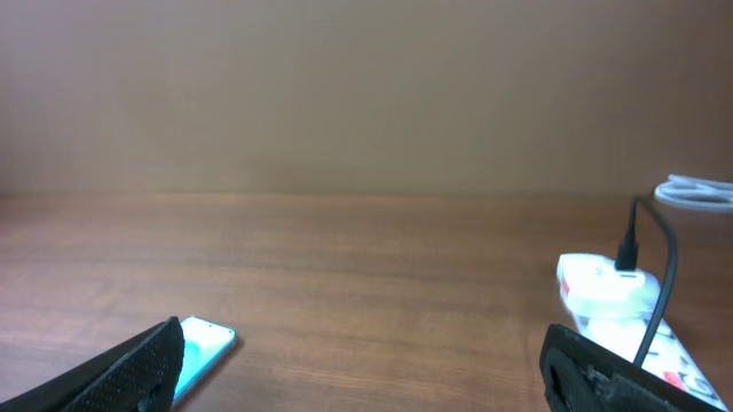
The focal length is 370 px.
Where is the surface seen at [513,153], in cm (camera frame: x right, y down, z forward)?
(23.1, -7.8, 56.9)

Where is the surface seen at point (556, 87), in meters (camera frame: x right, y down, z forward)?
(0.271, -0.165, 0.519)

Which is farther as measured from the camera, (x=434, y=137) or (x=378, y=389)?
(x=434, y=137)

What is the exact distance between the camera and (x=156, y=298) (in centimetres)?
42.4

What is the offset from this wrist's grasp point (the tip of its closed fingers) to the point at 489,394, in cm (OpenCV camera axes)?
(9.7, 11.0, 18.7)

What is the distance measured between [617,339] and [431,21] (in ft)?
1.437

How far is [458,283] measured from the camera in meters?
0.407

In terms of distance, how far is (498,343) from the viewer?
32.5 cm

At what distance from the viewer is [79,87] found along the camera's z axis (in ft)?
2.177

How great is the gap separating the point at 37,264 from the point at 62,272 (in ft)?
0.199

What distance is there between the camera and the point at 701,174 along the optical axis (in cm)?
52.8

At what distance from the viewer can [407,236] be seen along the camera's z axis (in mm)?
508

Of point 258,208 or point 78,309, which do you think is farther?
point 258,208

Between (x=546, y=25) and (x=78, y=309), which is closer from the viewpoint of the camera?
(x=78, y=309)

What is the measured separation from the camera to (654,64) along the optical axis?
485mm

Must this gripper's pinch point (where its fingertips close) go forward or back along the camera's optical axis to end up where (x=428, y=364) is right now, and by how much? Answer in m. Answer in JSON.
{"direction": "forward", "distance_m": 0.217}

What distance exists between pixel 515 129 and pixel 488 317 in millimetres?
315

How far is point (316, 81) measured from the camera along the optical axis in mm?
580

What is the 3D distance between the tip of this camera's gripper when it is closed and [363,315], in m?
0.287

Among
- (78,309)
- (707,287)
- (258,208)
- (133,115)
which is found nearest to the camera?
(707,287)

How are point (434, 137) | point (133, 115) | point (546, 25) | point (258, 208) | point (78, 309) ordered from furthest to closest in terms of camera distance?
point (133, 115) → point (258, 208) → point (434, 137) → point (546, 25) → point (78, 309)

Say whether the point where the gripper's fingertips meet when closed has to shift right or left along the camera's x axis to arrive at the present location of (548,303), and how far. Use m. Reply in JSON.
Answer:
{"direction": "right", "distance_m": 0.183}

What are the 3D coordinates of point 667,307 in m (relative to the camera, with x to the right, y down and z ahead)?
(0.289, 0.098, 0.349)

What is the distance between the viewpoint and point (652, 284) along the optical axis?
0.299 m

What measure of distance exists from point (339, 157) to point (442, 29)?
25.0 centimetres

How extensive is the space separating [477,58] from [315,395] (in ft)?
1.538

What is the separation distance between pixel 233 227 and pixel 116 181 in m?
0.350
